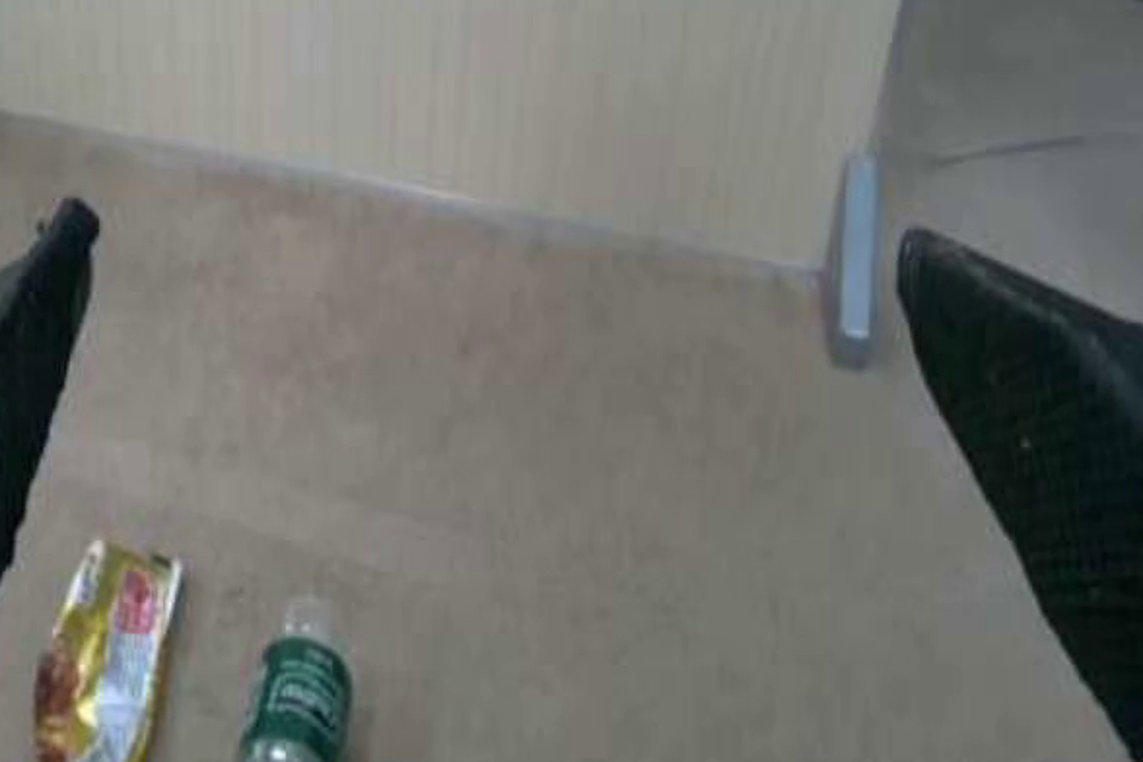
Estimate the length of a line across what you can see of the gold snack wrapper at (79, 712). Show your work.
Actual size ≈ 7.1 cm
Edges: (36, 702), (151, 731)
Size in pixels = √((151 - 36)² + (731 - 702)²) = 119 px
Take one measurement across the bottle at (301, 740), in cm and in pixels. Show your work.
Actual size ≈ 5.5 cm
Edges: (243, 733), (342, 746)
Size in pixels = √((342 - 243)² + (746 - 733)²) = 100 px
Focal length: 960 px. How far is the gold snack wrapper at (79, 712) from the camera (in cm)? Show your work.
Distance = focal length · actual size / size in pixels = 960 · 7.1 / 119 = 57.3 cm
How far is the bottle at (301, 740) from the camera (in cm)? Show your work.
Distance = focal length · actual size / size in pixels = 960 · 5.5 / 100 = 52.8 cm
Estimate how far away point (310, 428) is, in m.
0.809
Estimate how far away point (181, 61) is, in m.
1.113
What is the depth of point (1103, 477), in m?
0.087
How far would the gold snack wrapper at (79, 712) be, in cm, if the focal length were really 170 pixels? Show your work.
Distance = focal length · actual size / size in pixels = 170 · 7.1 / 119 = 10.1 cm
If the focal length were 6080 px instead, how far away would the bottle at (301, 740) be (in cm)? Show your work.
Distance = focal length · actual size / size in pixels = 6080 · 5.5 / 100 = 334.4 cm
